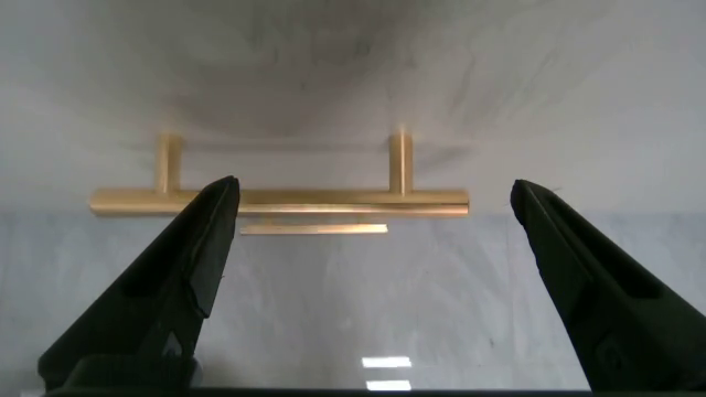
Judge whether the spot at pixel 218,352 lies more than 41cm away from the camera. Write 1 for yes and 0 for no.
=> 1
Calculate the distance from the spot at pixel 220,329 to the spot at pixel 539,344. I need it in cm. No need to be exact. Number only.
=> 49
Please determine how far apart the spot at pixel 393,233 and the spot at pixel 414,328 are. I need it in cm. No need to be exact. Number only.
=> 15
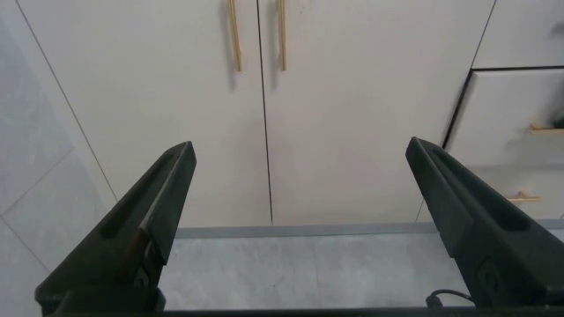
Judge whether the spot at pixel 318,62 lies more than 30cm away from the camera. Write 1 for yes and 0 for no.
=> 1
Calculate the distance from the spot at pixel 33,45 to the spot at pixel 244,110. I need it in cm. No need to be exact. Number only.
=> 40
Please determine how far apart the spot at pixel 376,243 and the spot at pixel 278,136 are. I need it in cm. No need to be exact. Number only.
=> 48
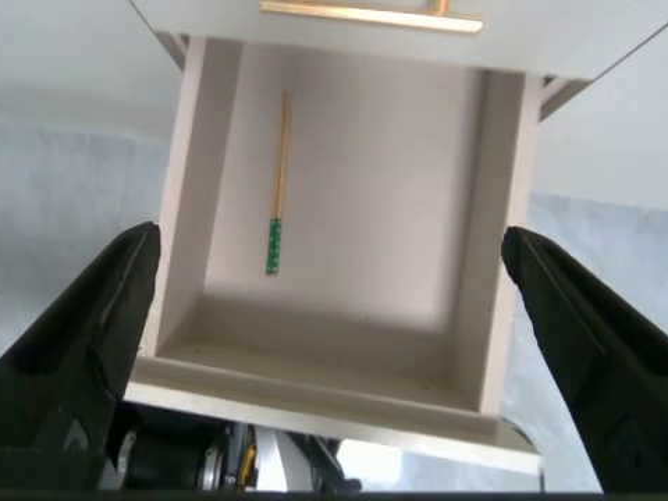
Judge whether the spot at pixel 31,301 lies more than 50cm away from the camera. Write 1 for yes and 0 for no.
=> 1
Calculate the distance from the spot at pixel 31,301 to the spot at pixel 341,317. I need it in cm. No need to be exact. Number only.
=> 79
Please determine how far apart the spot at pixel 459,480 and the spot at pixel 330,274 are. I need it in cm. No need to be exact. Number only.
=> 57
